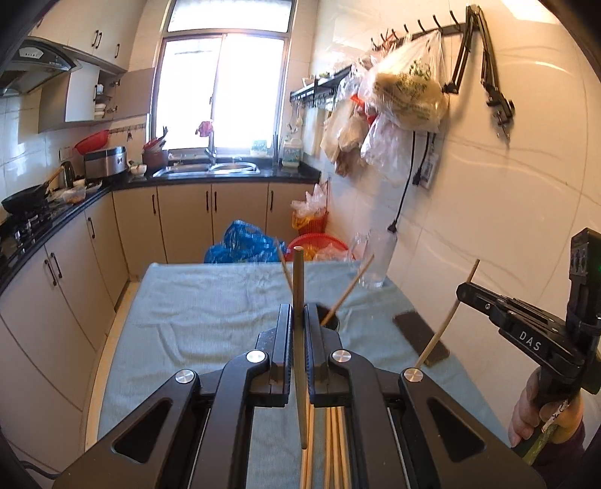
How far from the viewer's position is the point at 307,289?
1.928ft

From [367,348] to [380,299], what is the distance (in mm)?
181

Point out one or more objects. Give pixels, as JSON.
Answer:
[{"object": "dark round cup", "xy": [331, 322]}]

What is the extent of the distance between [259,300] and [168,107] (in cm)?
194.8

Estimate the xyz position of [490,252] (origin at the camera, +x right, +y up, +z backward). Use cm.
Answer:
(48.8, -0.4, -44.0)

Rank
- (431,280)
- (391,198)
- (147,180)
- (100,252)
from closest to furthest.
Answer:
(431,280) < (391,198) < (100,252) < (147,180)

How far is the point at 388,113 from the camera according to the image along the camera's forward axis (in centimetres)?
56.0

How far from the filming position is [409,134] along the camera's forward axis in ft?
2.132

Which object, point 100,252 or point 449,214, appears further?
point 100,252

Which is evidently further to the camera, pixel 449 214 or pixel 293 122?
pixel 293 122

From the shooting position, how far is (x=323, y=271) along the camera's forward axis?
0.668m

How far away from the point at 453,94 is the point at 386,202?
50.4 centimetres

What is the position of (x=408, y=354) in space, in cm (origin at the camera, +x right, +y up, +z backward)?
(23.6, -22.2, -42.1)

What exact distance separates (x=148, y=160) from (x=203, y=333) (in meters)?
1.588

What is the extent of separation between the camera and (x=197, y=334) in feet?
1.327

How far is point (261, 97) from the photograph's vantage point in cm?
167.8

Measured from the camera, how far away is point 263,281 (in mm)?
592

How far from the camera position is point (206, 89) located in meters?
1.510
